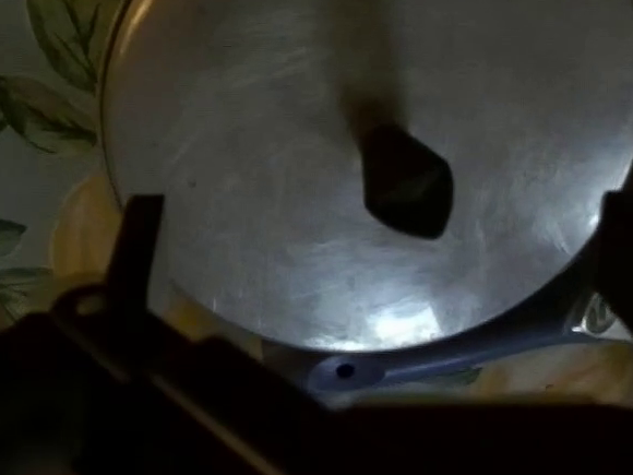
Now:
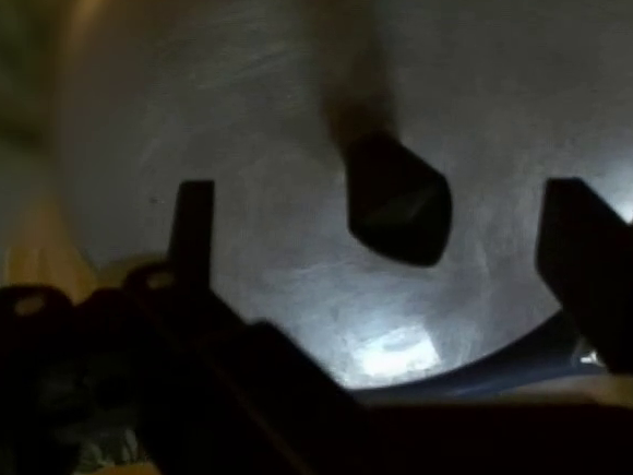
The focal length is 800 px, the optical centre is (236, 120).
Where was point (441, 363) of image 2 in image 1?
[445, 328]
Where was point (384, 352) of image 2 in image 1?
[394, 318]
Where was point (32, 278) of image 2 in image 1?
[73, 257]
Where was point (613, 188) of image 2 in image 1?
[595, 172]
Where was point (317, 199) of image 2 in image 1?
[335, 182]
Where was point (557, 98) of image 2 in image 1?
[544, 94]
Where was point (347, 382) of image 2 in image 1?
[361, 346]
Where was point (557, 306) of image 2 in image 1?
[546, 277]
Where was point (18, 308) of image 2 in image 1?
on the gripper
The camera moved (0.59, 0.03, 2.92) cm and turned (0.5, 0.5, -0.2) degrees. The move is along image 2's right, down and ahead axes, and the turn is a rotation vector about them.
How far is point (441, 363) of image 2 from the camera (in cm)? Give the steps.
In image 1: (445, 328)
Lens distortion: small
With the camera's turn undone = (445, 328) rotated by (-0.5, -0.5, 0.2) degrees = (437, 336)
Parallax in y = 336 − 363 = -27 px
Pixels from centre = 336 − 120 = 216 px
Depth = (focal length × move down − pixels from centre × move ahead) ÷ parallax = (800 × 0.03 − 216 × 2.92) ÷ (-27) = (24 − 630.72) ÷ (-27) = -606.72 ÷ (-27) = 22.5 cm
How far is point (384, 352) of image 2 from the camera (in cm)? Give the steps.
In image 1: (394, 318)
Lens distortion: small
With the camera's turn undone = (394, 318) rotated by (-0.5, -0.5, 0.2) degrees = (386, 326)
Parallax in y = 326 − 352 = -26 px
Pixels from centre = 326 − 120 = 206 px
Depth = (focal length × move down − pixels from centre × move ahead) ÷ parallax = (800 × 0.03 − 206 × 2.92) ÷ (-26) = (24 − 601.52) ÷ (-26) = -577.52 ÷ (-26) = 22.2 cm
